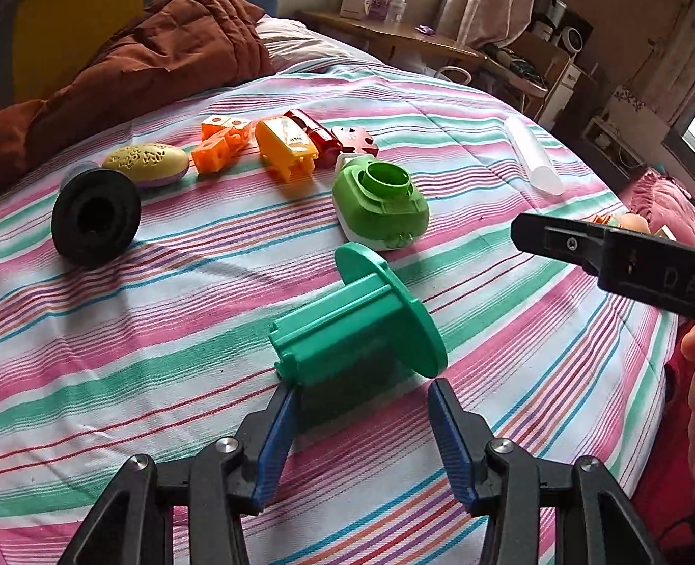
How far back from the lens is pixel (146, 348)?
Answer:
Depth: 0.124m.
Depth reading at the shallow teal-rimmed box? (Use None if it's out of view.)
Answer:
None
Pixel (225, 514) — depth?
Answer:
I'd estimate 0.050m.
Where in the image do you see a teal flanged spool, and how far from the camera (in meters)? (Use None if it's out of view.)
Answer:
(356, 322), 0.118m
